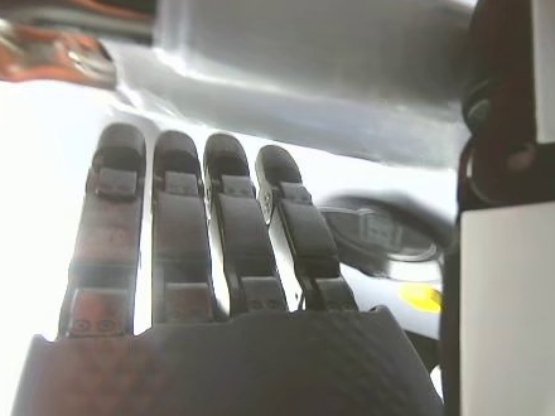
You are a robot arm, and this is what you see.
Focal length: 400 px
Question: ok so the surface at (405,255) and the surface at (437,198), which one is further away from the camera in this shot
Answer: the surface at (405,255)

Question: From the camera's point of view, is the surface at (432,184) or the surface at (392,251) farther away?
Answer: the surface at (392,251)

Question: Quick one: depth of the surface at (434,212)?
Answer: about 31.1 centimetres

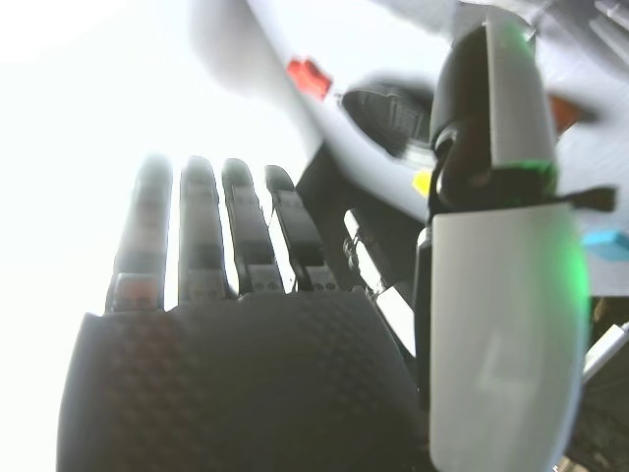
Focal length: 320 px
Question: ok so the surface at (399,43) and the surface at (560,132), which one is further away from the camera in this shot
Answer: the surface at (399,43)

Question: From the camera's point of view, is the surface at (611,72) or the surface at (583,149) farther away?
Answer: the surface at (583,149)

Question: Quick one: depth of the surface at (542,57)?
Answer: about 20.6 centimetres

